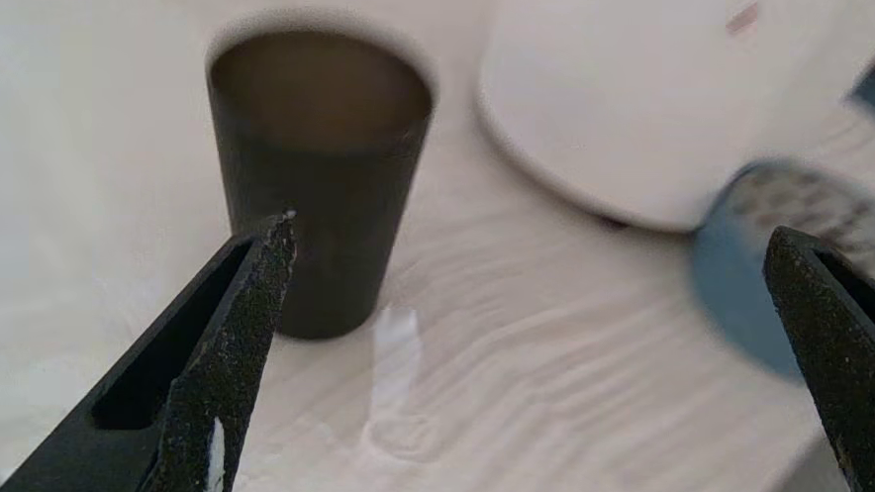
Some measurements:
(1) What length does the cup have? Tell me briefly.
Solution: Approximately 4.9 inches.
(2) Measure the width of the cup from the image. Answer in a sentence.
Solution: It measures about 2.8 inches.
